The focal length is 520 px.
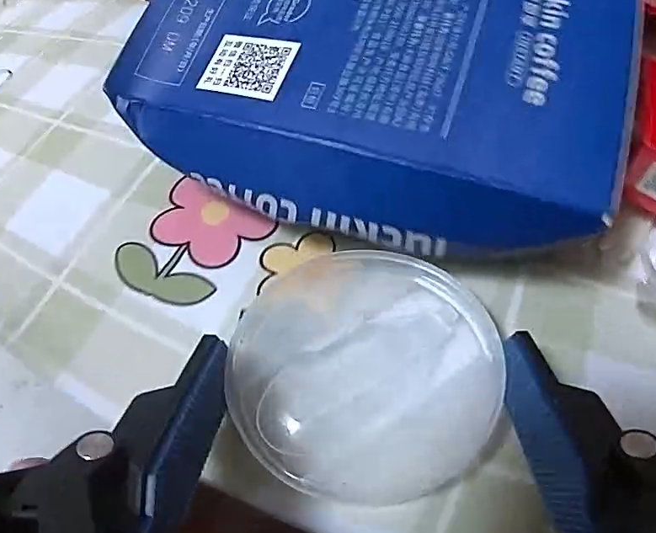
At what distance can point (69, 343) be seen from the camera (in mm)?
140

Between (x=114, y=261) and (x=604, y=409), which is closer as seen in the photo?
(x=604, y=409)

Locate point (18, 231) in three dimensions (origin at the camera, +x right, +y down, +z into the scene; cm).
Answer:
(-11.4, -1.0, 16.7)

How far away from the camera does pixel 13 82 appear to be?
0.228m

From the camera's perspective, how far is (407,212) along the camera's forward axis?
125mm

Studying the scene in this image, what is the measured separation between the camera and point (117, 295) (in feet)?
0.488

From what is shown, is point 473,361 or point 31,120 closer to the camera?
point 473,361

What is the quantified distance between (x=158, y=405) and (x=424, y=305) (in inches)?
2.88

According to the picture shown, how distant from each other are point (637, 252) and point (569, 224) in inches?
2.07

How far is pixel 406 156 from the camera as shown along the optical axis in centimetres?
12.1

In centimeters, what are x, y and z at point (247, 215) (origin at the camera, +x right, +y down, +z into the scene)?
(-2.6, -1.6, 16.4)

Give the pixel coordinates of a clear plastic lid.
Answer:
(368, 375)

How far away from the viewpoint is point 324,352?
0.428 ft

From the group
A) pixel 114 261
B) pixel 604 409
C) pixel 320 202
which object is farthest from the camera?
pixel 114 261

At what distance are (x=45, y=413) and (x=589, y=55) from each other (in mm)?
176

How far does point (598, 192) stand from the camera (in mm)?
107

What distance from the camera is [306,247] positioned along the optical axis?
0.154 metres

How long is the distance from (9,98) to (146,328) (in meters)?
0.170
